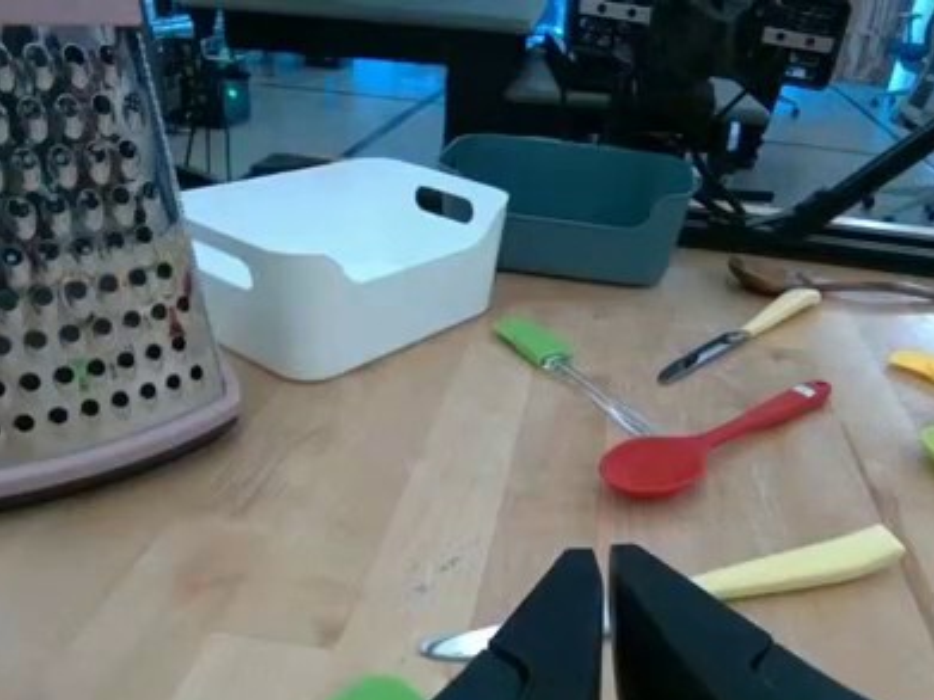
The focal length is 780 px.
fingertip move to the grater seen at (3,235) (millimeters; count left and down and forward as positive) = [206, -29, 199]
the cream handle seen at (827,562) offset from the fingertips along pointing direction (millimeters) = 199
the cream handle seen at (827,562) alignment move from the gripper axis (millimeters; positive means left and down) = [-121, 109]
